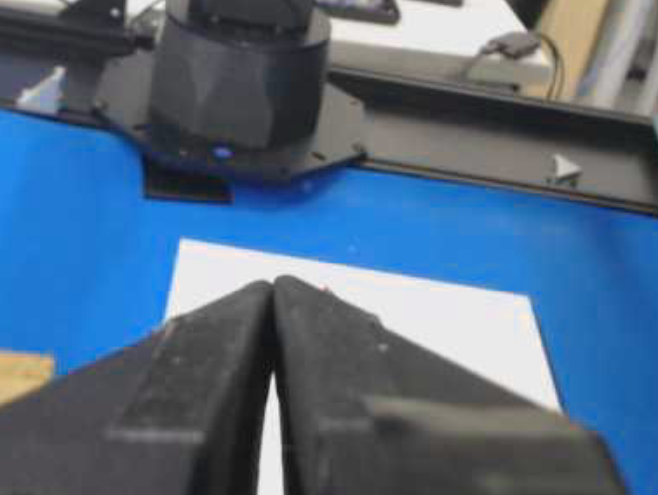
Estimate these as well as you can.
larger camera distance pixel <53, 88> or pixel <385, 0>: Pixel <385, 0>.
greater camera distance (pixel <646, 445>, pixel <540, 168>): Pixel <540, 168>.
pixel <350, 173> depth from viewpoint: 82.0 centimeters.
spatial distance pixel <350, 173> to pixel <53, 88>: 23.3 centimeters.
